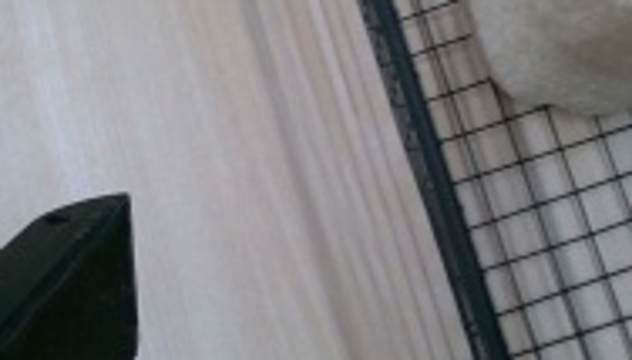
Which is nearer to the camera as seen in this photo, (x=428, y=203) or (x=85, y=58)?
(x=428, y=203)

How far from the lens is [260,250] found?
21.9cm

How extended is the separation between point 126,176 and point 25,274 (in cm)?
15.1

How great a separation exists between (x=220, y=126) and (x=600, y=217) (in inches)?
4.58

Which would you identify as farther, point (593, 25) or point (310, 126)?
point (310, 126)

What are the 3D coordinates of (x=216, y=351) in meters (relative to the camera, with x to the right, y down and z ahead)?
(-0.029, 0.050, 0.215)

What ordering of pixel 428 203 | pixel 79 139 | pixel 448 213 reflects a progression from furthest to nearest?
pixel 79 139 > pixel 428 203 > pixel 448 213

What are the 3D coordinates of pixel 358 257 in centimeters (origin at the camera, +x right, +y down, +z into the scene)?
(1.3, 2.3, 21.6)

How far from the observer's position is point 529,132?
0.710 ft

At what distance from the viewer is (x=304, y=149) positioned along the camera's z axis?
0.222 metres

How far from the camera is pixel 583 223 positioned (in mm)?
211

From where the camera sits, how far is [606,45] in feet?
0.523

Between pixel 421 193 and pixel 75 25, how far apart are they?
12.1cm

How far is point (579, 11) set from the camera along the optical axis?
0.153 m

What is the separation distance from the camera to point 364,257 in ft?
0.708

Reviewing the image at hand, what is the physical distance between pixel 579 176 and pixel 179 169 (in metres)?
0.120

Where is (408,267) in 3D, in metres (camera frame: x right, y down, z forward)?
(0.027, 0.026, 0.215)

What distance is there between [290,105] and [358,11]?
3.6 centimetres

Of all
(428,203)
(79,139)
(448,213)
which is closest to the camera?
(448,213)

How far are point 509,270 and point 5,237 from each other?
0.152m

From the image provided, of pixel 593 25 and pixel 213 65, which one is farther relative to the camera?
pixel 213 65

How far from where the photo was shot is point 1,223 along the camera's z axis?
8.89 inches

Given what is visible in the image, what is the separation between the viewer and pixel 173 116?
0.744 feet
